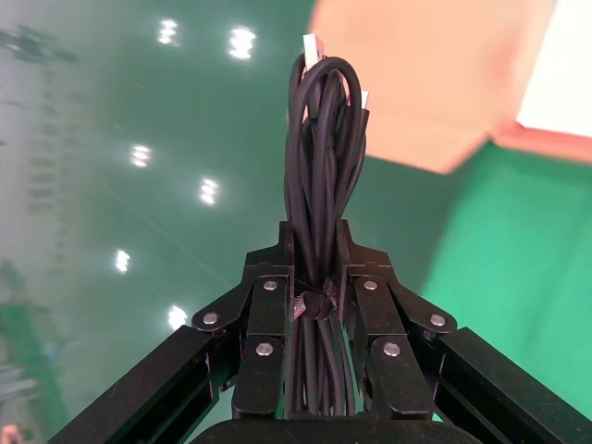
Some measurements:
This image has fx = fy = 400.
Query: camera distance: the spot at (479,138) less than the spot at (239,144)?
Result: Yes
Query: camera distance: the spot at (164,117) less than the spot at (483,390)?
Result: No
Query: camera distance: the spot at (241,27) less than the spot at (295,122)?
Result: No
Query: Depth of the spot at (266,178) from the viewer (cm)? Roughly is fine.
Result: 59 cm
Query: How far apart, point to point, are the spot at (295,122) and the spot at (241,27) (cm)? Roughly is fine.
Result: 55 cm
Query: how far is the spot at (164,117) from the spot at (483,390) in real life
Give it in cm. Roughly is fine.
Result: 79 cm
